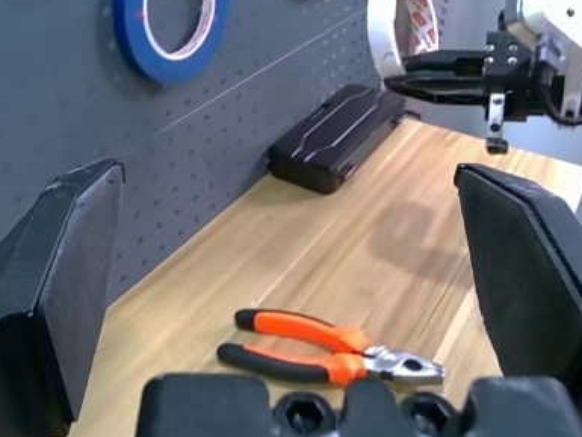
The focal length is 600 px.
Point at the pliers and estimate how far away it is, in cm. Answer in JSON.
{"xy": [352, 360], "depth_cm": 40.7}
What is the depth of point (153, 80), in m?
0.46
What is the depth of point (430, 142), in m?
0.70
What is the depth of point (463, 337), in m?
0.44
